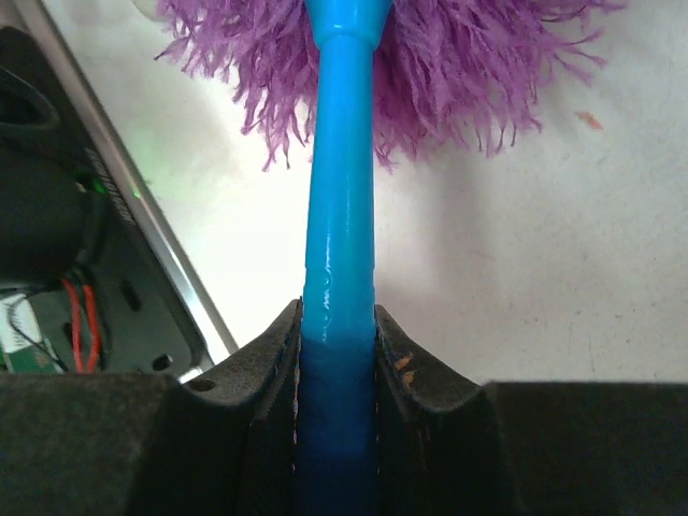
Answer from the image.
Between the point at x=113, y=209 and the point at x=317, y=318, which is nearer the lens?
the point at x=317, y=318
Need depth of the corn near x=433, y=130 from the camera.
This photo doesn't show any corn.
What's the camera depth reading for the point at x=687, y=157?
15.4 cm
